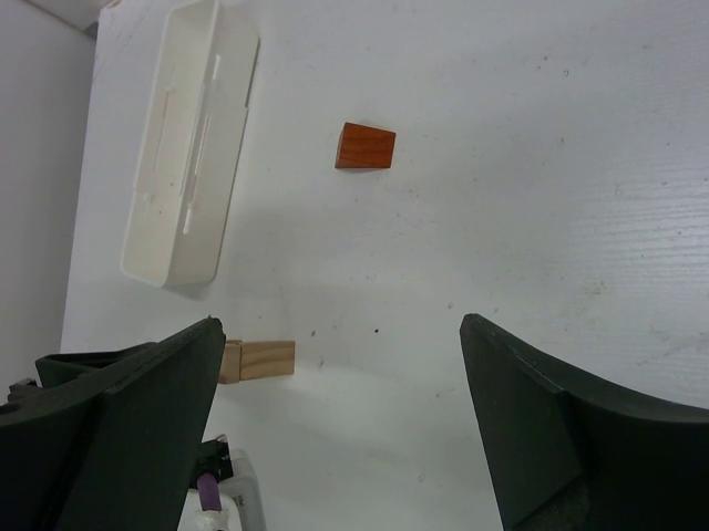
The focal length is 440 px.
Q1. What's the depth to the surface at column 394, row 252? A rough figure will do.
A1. 13 inches

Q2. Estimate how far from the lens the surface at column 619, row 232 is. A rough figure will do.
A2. 10 inches

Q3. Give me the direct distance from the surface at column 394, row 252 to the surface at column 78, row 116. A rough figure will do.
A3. 30 inches

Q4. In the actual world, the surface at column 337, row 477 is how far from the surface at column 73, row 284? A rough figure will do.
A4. 22 inches

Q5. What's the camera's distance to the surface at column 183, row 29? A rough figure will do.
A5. 19 inches

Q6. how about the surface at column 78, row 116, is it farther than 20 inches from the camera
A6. yes

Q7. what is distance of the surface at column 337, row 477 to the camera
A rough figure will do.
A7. 14 inches

